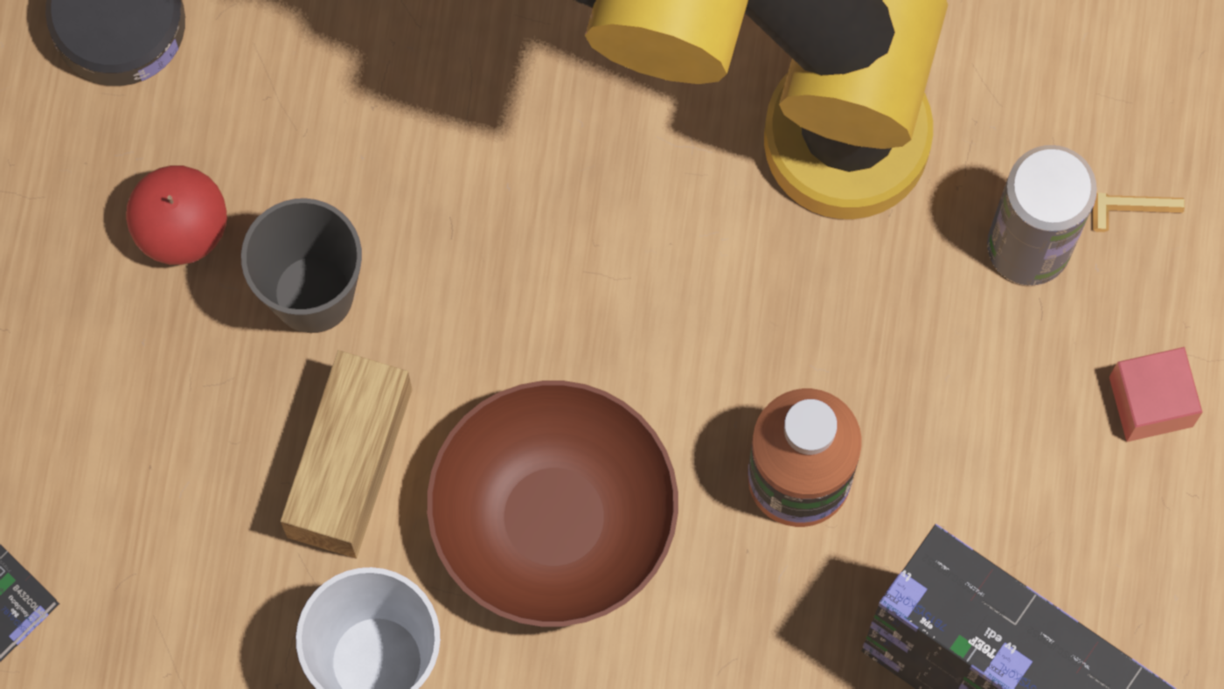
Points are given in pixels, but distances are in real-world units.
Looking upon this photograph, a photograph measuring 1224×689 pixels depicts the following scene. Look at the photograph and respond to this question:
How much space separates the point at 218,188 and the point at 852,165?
1.288ft

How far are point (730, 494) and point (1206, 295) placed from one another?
323 mm

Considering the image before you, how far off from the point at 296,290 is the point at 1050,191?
0.475 m

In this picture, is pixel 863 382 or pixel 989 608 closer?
pixel 989 608

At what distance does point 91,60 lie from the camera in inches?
93.78

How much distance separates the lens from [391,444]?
234.2 cm

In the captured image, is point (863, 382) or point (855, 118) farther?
point (863, 382)

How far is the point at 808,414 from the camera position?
2216 mm

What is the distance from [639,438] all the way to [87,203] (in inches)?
15.04

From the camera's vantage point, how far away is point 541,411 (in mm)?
2338

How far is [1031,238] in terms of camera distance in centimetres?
227.9

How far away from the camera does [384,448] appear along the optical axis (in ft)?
7.589

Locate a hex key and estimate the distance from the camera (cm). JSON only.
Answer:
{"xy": [1131, 205], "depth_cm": 238.6}

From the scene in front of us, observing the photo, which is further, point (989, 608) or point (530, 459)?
point (530, 459)

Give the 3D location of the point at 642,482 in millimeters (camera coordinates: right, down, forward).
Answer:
(18, 84, 2333)

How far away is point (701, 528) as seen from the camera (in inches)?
92.32

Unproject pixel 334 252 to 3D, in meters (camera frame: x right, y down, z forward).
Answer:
(-0.172, -0.057, 2.363)

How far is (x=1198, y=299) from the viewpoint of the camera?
238.0cm
